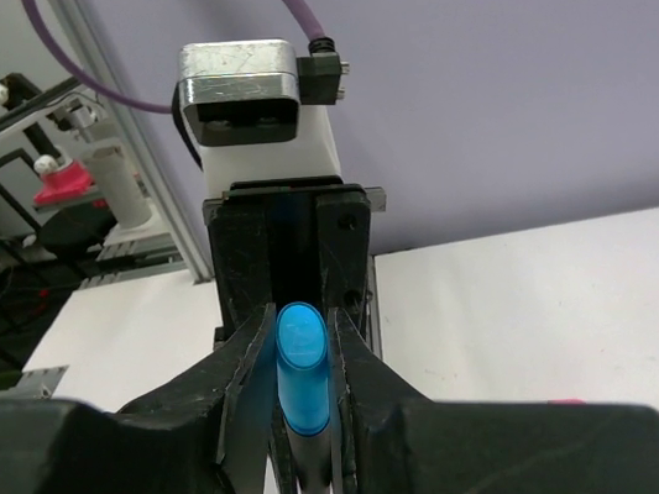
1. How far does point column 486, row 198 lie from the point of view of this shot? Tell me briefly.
Looks like 81.6 cm.
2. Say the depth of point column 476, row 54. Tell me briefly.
Around 68.4 cm.
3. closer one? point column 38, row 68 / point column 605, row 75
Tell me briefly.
That's point column 605, row 75.
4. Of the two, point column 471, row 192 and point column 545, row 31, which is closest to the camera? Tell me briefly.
I'd say point column 545, row 31.
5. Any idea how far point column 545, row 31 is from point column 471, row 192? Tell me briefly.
Somewhere around 25.6 cm.
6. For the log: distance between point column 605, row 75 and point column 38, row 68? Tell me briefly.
That's roughly 231.5 cm.
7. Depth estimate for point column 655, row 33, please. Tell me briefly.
Estimated at 66.5 cm.
